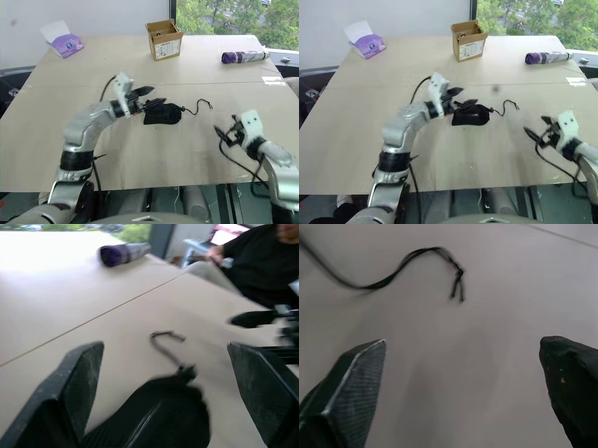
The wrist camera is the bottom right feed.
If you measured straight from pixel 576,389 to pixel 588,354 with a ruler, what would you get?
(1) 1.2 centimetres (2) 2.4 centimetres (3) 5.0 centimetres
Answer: (1) 1.2 centimetres
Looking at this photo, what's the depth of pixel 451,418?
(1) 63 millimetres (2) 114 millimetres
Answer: (2) 114 millimetres
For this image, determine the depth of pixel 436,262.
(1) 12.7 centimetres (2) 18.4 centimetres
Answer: (2) 18.4 centimetres
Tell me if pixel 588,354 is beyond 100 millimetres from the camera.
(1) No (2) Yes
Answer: (1) No
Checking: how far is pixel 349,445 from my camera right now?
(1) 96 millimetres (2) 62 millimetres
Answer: (2) 62 millimetres
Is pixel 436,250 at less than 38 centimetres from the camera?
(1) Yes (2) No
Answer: (1) Yes
